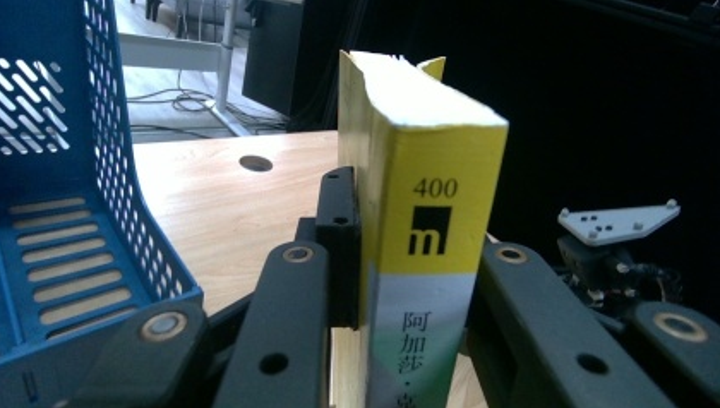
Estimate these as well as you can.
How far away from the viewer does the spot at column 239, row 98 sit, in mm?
About 2275 millimeters from the camera.
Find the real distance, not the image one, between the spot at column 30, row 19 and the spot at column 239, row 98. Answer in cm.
Around 210.2 centimeters.
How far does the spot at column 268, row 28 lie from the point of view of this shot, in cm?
Its depth is about 186.4 centimeters.
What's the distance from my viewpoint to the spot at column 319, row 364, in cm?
I'd estimate 5.2 centimeters.
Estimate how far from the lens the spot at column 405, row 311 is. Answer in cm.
I'd say 7.1 centimeters.
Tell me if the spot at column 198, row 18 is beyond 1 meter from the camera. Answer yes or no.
yes
